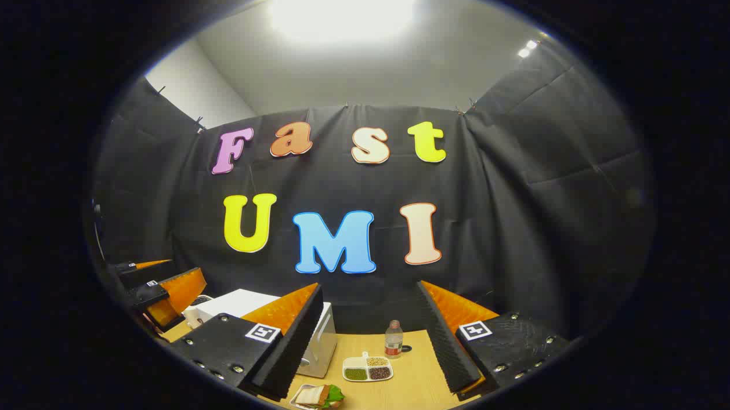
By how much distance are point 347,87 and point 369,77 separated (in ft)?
1.011

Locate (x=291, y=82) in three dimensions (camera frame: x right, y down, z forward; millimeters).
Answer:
(-893, -1680, 1609)

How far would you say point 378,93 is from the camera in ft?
6.325

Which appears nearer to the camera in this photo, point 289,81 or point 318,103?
point 289,81

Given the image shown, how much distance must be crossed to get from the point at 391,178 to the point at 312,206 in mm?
369

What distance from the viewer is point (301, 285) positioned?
2.283ft

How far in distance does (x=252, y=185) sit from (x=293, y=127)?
0.397m

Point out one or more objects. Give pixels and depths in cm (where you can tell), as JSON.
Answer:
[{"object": "bench", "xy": [400, 389]}, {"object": "small plate", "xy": [297, 400]}, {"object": "bottle", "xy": [393, 338], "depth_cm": 42.5}]

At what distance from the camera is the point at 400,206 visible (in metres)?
0.779

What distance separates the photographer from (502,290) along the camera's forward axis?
55.1 cm

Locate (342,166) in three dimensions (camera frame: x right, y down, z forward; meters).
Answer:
(-0.100, -0.194, 0.809)

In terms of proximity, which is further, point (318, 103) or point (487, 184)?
point (318, 103)

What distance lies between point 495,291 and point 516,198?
0.481 meters

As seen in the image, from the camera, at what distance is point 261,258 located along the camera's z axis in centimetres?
70.6

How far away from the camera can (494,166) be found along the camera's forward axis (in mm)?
704

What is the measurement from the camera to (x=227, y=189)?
2.476 ft

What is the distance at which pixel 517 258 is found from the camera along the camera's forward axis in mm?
525
